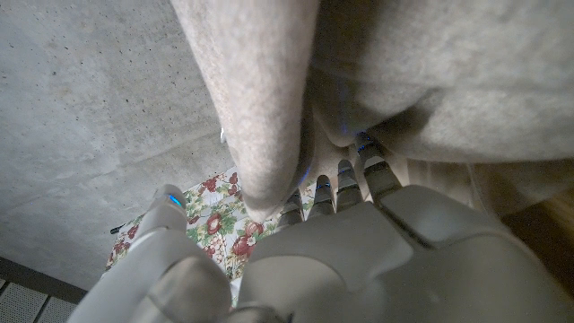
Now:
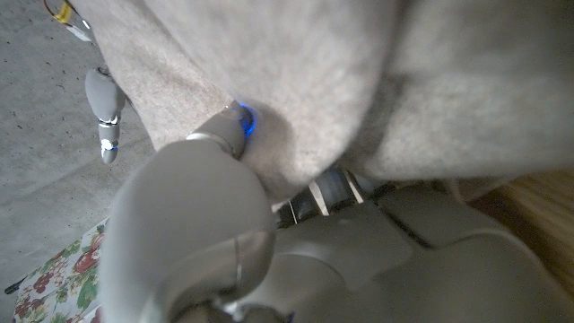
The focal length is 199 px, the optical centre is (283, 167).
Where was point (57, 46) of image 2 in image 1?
[178, 53]
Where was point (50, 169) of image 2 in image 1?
[154, 145]
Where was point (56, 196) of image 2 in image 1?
[153, 167]
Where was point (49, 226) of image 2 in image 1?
[145, 190]
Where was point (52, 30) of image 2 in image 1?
[177, 42]
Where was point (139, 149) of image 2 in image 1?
[215, 140]
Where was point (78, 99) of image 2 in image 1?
[182, 94]
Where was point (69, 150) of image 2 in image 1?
[169, 133]
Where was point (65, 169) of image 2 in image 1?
[163, 147]
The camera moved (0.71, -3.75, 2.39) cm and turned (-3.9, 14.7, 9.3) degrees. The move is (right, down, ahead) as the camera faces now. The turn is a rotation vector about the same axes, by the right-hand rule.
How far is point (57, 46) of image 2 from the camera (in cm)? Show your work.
In image 1: (178, 53)
Lens distortion: small, but non-square pixels can throw off triangulation
Estimated depth ~ 51.0 cm
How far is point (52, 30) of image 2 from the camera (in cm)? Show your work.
In image 1: (177, 42)
Lens distortion: small, but non-square pixels can throw off triangulation
Estimated depth ~ 49.1 cm
